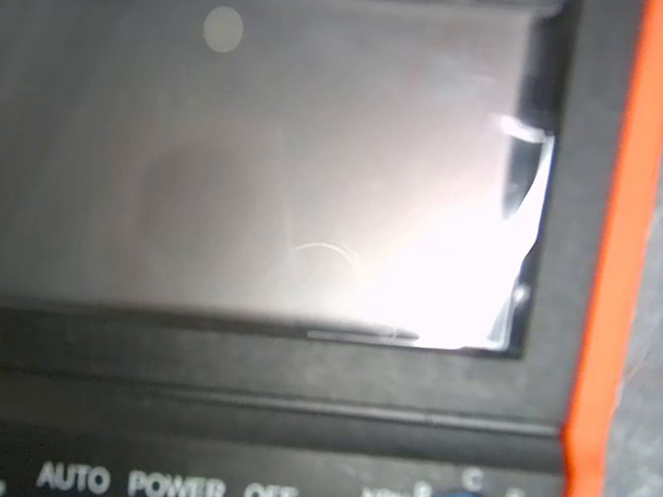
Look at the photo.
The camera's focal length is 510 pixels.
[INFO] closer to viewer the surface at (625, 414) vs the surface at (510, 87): The surface at (510, 87)
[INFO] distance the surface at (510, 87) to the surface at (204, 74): 0.03 metres
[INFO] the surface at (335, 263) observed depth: 0.06 metres
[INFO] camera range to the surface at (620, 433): 0.11 metres
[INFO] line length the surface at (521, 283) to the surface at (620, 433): 0.07 metres
